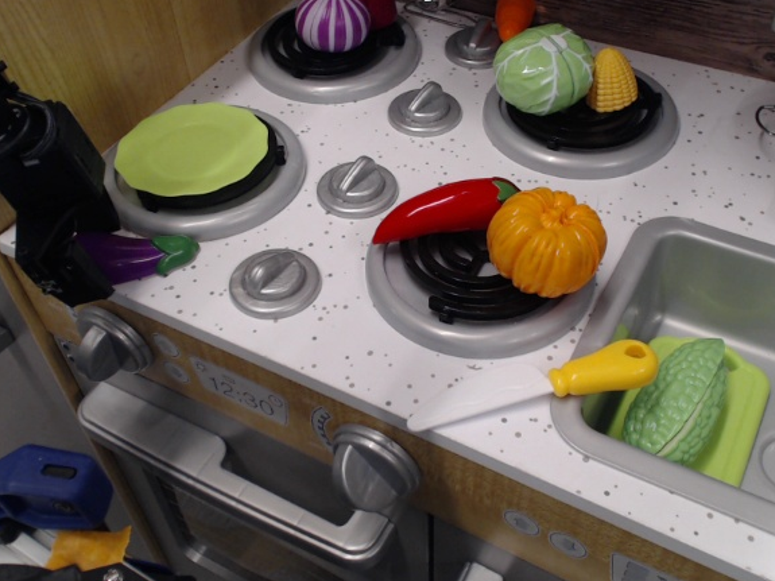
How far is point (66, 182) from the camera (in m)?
0.43
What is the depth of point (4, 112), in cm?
40.0
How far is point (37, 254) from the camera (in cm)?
41.5
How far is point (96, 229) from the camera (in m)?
0.51
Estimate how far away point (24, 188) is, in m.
0.42
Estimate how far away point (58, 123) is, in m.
0.41
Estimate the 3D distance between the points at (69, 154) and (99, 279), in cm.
7.8
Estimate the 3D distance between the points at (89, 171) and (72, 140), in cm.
1.9
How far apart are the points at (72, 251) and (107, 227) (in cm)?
7.7
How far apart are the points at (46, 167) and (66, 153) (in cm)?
1.5
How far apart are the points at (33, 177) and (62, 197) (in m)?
0.02
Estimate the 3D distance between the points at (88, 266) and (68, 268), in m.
0.01
